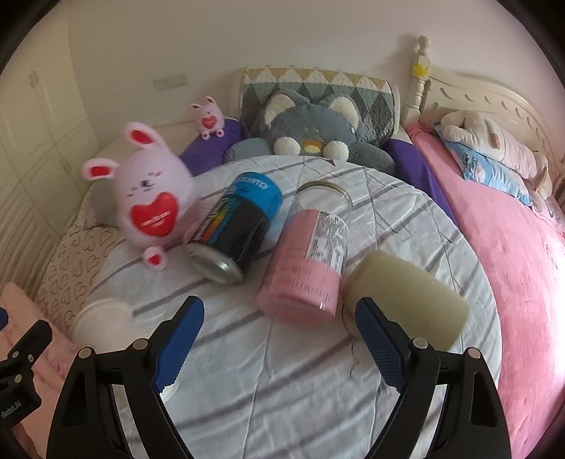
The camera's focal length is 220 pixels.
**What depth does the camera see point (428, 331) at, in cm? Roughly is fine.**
roughly 13 centimeters

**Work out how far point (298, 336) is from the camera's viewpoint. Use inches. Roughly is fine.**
roughly 7 inches

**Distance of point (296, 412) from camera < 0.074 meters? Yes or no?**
no

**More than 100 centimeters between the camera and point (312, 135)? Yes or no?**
no

